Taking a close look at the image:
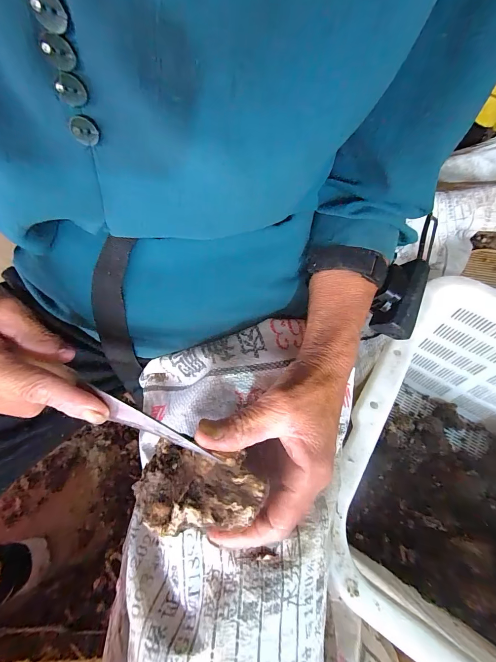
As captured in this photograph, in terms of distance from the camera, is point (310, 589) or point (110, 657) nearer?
point (310, 589)

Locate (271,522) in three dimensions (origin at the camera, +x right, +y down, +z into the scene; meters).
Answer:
(0.014, 0.113, 0.183)

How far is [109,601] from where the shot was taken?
503 mm

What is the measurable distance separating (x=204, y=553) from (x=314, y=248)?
25.6cm

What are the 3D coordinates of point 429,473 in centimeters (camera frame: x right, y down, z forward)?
(33.9, 26.5, 56.7)

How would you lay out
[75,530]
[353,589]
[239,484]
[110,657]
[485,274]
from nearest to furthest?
[239,484], [110,657], [353,589], [75,530], [485,274]

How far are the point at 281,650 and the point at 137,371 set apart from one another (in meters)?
0.24

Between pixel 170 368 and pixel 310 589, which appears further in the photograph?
pixel 170 368

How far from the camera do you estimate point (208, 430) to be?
180mm

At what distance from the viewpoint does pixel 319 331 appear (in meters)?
0.24

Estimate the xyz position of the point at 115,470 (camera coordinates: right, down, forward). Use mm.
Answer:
(-258, 272, 601)

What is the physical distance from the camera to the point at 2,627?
48.5cm

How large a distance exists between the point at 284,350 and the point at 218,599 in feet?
0.59

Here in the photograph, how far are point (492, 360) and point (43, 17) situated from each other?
2.147 feet

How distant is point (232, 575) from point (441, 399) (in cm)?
61.0

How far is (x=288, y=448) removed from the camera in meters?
0.19

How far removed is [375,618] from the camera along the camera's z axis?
28.7 cm

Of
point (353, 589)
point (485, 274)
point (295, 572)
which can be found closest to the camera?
point (295, 572)

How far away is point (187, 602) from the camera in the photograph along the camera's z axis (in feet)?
0.67

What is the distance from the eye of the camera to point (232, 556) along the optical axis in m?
0.20

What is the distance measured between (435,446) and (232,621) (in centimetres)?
53.9

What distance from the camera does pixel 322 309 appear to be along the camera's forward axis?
9.70 inches
